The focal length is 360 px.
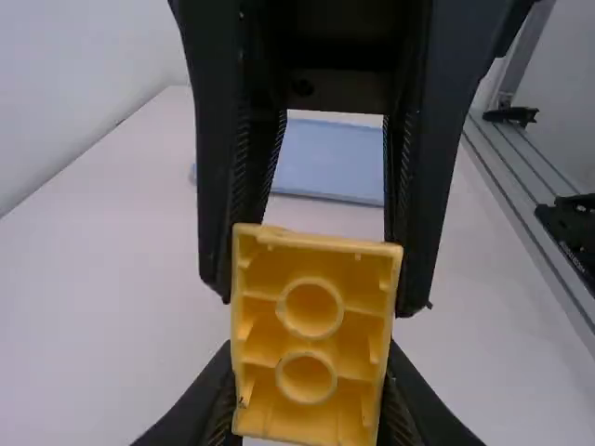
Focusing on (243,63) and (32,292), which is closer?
(243,63)

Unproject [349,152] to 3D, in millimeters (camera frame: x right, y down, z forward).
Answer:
(79, -134, 658)

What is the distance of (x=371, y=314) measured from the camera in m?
0.07

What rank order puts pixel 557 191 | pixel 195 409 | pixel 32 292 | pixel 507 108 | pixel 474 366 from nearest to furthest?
pixel 195 409 < pixel 474 366 < pixel 32 292 < pixel 557 191 < pixel 507 108

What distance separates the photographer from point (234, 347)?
3.00 inches

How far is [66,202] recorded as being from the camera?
48.5 centimetres

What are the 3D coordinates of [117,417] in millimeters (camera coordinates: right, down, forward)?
(-143, 146, 274)

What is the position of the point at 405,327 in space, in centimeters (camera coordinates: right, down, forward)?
(10.1, 10.2, 36.6)

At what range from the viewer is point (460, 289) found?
16.35 inches

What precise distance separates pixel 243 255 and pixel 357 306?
0.03 metres

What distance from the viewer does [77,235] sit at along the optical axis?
43.4 centimetres

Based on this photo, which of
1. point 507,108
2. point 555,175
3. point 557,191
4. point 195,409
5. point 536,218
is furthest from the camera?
point 507,108

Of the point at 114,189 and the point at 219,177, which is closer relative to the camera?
the point at 219,177

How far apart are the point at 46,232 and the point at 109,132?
0.32 meters

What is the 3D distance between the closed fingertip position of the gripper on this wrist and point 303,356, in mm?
20

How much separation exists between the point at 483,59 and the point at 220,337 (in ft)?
1.07

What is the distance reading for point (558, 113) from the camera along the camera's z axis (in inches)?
32.62

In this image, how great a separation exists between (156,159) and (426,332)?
48.7 centimetres

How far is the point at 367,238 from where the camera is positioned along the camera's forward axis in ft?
1.57

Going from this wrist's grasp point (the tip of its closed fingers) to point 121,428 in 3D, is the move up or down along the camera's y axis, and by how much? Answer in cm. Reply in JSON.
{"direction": "down", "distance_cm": 11.7}

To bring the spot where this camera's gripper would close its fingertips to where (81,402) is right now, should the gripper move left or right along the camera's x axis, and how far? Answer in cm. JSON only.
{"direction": "left", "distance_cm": 17.6}

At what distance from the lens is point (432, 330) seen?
0.37 meters

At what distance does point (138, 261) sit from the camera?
16.09 inches

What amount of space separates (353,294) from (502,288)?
419 mm

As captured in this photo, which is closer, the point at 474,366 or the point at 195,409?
the point at 195,409

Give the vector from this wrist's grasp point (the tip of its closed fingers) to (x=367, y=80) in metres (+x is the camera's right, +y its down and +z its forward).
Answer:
(0.019, -0.080, 0.019)

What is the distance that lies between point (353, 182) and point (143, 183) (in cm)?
31.9
